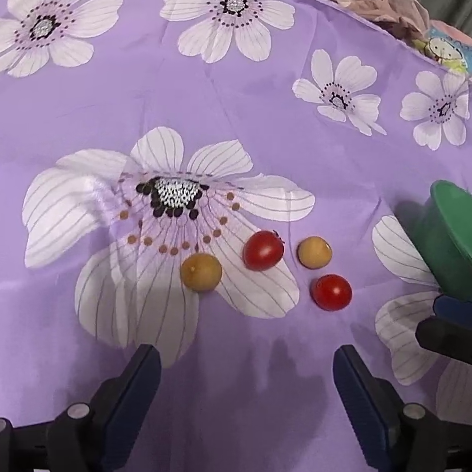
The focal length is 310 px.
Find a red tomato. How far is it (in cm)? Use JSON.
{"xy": [263, 250], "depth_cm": 22.0}
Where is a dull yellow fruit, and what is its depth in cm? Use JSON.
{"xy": [201, 272], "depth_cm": 18.8}
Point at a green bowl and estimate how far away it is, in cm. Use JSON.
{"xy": [466, 263], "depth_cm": 21.9}
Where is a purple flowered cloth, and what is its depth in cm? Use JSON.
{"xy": [115, 112], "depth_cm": 28.6}
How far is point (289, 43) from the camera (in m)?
0.46
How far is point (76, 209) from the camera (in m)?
0.17
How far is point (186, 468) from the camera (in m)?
0.13
